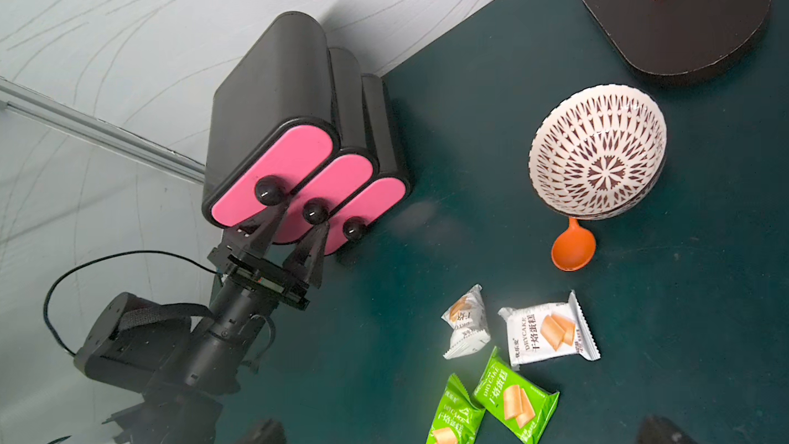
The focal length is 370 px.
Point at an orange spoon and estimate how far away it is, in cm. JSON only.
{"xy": [576, 244], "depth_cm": 35.5}
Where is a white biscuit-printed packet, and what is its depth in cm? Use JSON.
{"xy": [547, 329], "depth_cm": 33.6}
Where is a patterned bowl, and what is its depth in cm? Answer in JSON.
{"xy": [598, 147], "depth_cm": 35.8}
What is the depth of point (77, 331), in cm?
60.9
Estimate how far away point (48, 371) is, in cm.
57.4
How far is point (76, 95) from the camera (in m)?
0.616
